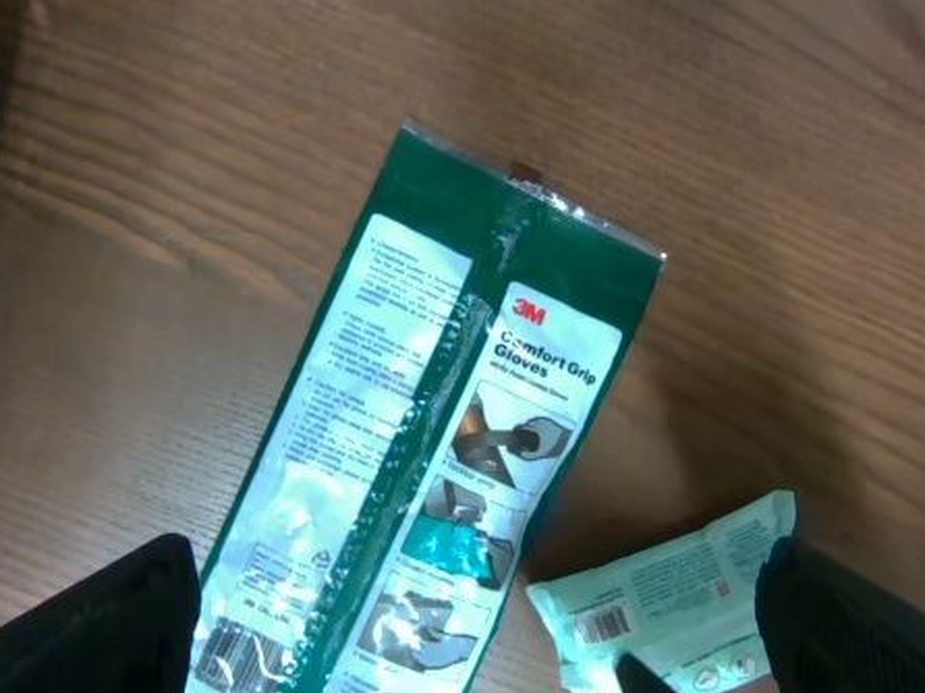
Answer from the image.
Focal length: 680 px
What's the remaining forward stroke to the packet at pixel (x=484, y=301)?
=> 21.2 cm
If I wanted my jaws lined up with the packet at pixel (x=484, y=301), how far would I slide sideways?
=> 0.5 cm to the right
